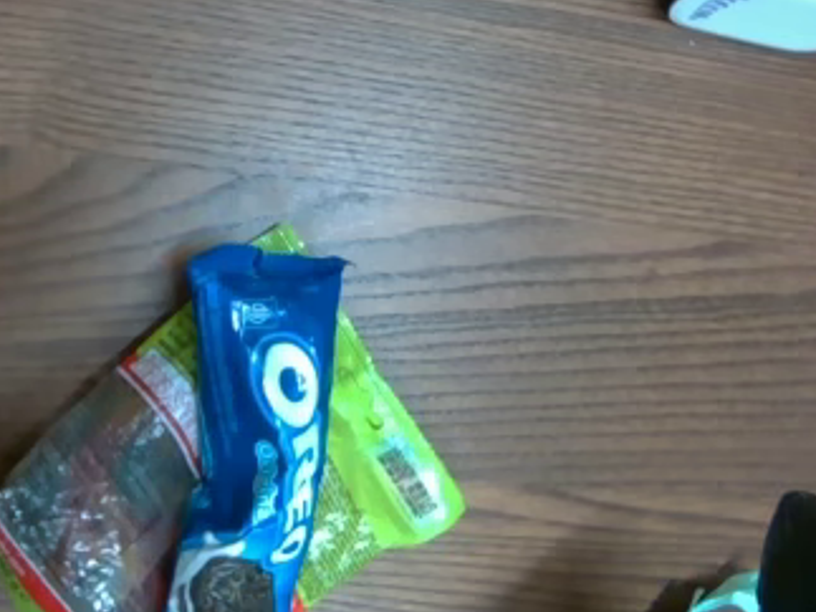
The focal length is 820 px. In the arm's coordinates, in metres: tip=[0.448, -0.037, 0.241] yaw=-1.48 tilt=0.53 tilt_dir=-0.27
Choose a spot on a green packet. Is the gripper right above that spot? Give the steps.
Green packet: at (74, 532)
Where the gripper would land: (201, 362)
Offset right in the image ≈ -0.044 m
Offset up in the image ≈ -0.062 m
Image right, in the arm's axes = (cos(yaw), sin(yaw)) = (cos(-1.48), sin(-1.48)) = (0.091, -0.996)
Image up, in the arm's axes = (-sin(yaw), cos(yaw)) = (0.996, 0.091)
Move = offset right * image right + offset up * image up = -0.044 * (0.091, -0.996) + (-0.062) * (0.996, 0.091) = (-0.066, 0.038) m
New position = tip + move = (0.448, -0.037) + (-0.066, 0.038) = (0.382, 0.001) m
Length of the move = sqrt((-0.066)^2 + 0.038^2) = 0.076 m
Lined up (within 0.02 m)? 0.076 >= 0.02, so no
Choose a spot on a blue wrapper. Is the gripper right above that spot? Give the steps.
Blue wrapper: at (266, 294)
Where the gripper would land: (201, 362)
Offset right in the image ≈ 0.021 m
Offset up in the image ≈ 0.023 m
Image right, in the arm's axes = (cos(yaw), sin(yaw)) = (cos(-1.48), sin(-1.48)) = (0.091, -0.996)
Image up, in the arm's axes = (-sin(yaw), cos(yaw)) = (0.996, 0.091)
Move = offset right * image right + offset up * image up = 0.021 * (0.091, -0.996) + 0.023 * (0.996, 0.091) = (0.025, -0.019) m
New position = tip + move = (0.448, -0.037) + (0.025, -0.019) = (0.473, -0.056) m
Length of the move = sqrt(0.025^2 + (-0.019)^2) = 0.031 m
Lined up (within 0.02 m)? 0.031 >= 0.02, so no
